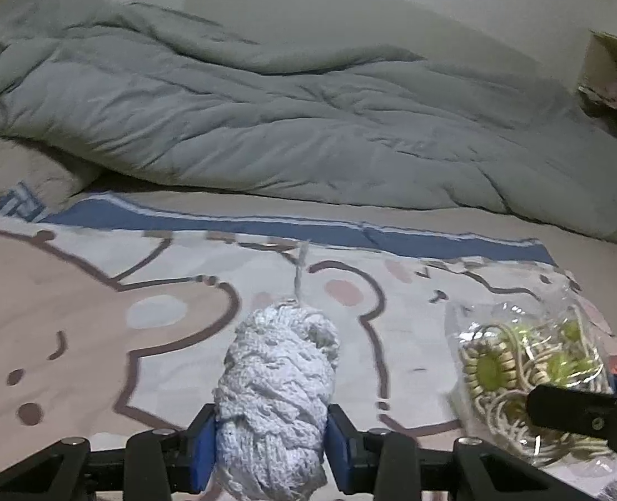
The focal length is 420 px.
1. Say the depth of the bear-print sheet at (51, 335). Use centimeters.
36.1 centimeters
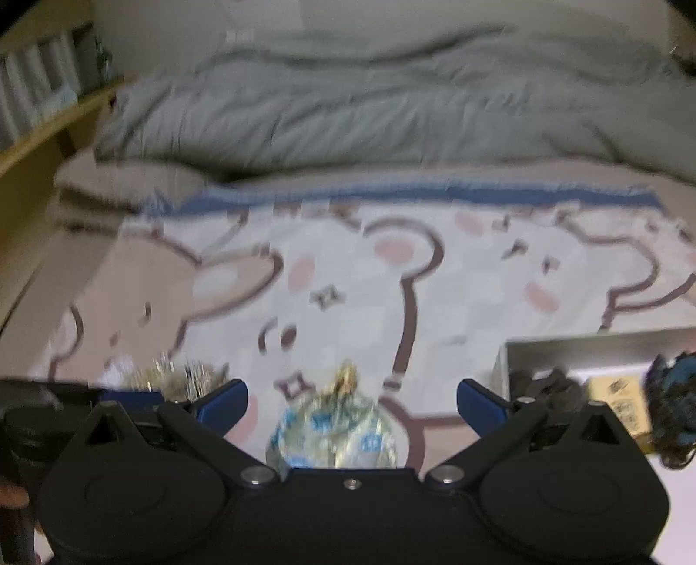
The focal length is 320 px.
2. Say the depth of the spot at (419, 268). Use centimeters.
34.1 centimeters
